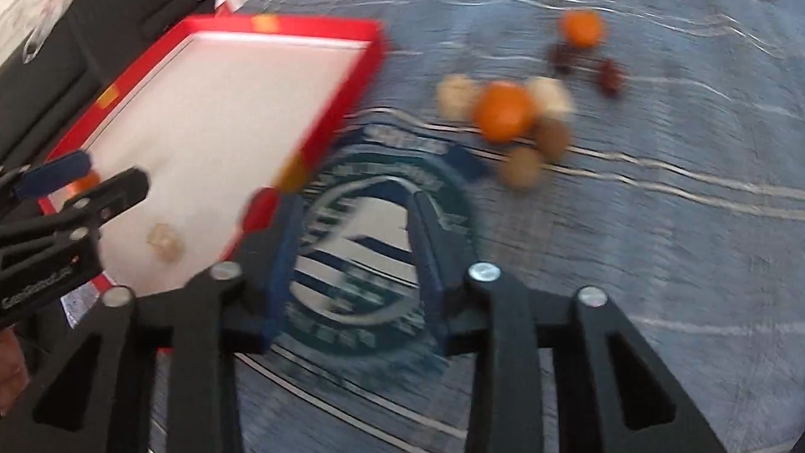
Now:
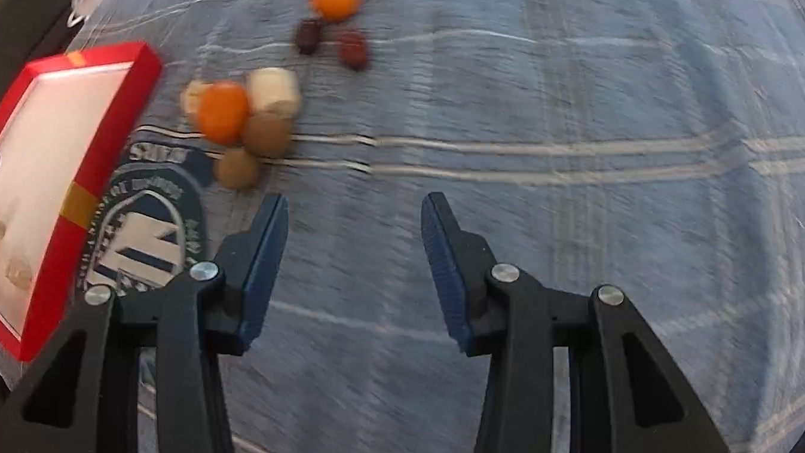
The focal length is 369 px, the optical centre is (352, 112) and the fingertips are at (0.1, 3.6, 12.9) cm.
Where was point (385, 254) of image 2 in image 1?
[651, 258]
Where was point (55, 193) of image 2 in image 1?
[252, 162]
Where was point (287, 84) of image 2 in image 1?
[563, 97]
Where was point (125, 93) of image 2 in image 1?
[359, 70]
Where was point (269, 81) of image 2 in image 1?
[547, 90]
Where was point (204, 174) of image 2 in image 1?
[469, 170]
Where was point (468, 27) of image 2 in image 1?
[690, 79]
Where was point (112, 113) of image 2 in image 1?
[345, 87]
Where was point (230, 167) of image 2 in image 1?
[522, 164]
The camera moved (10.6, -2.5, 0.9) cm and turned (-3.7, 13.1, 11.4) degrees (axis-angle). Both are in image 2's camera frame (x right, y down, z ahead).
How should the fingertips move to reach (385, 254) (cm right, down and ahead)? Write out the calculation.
Same point in image 1: (651, 258)
Lens distortion: too large to triangulate
Depth ≈ 14.4 cm
Right of the camera ≈ 1.4 cm
Down from the camera ≈ 5.9 cm
From the fingertips = (right, down, depth) - fingertips = (1.4, 5.9, 14.4) - (0.1, 3.6, 12.9) = (1.3, 2.3, 1.5) cm
Between the fingers? no
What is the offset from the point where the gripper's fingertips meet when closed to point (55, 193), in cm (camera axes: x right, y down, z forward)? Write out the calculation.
Same point in image 1: (252, 162)
Lens distortion: too large to triangulate
Depth ≈ 21.6 cm
Right of the camera ≈ -23.5 cm
Down from the camera ≈ 6.5 cm
From the fingertips = (right, down, depth) - fingertips = (-23.5, 6.5, 21.6) - (0.1, 3.6, 12.9) = (-23.6, 2.9, 8.7) cm
Between the fingers? no
